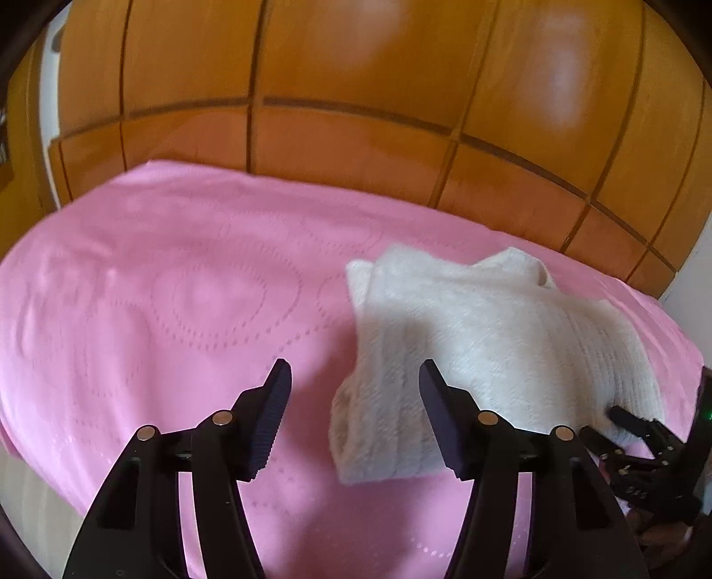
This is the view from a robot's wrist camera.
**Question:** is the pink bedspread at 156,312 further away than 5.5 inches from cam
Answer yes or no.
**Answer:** Yes.

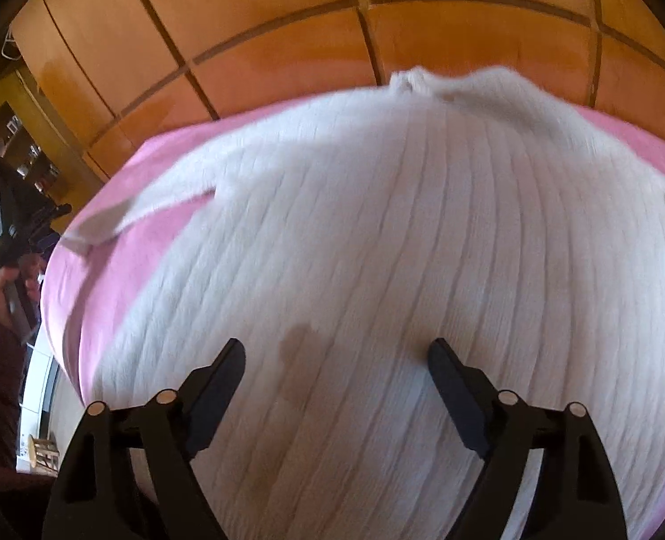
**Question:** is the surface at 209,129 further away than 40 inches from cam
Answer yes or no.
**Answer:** No.

